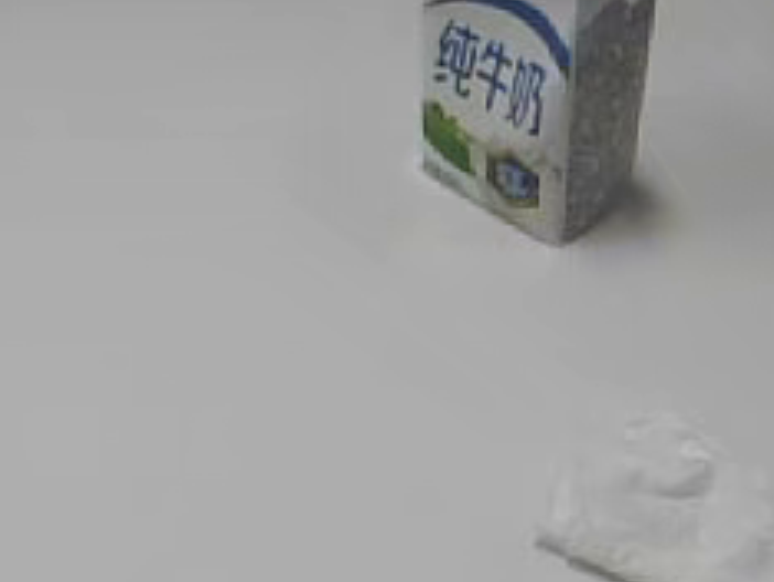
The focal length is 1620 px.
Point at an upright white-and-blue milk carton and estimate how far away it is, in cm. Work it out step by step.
Position in the image: (537, 41)
Edge pixels: (423, 37), (651, 49)
Size in the image = √((651 - 423)² + (49 - 37)²) = 228 px
Physical size ≈ 6.8 cm
Depth = focal length · physical size / size in the image = 1620 · 6.8 / 228 = 48.3 cm
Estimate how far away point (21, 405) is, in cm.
47.5
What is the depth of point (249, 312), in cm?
49.6
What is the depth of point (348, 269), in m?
0.508
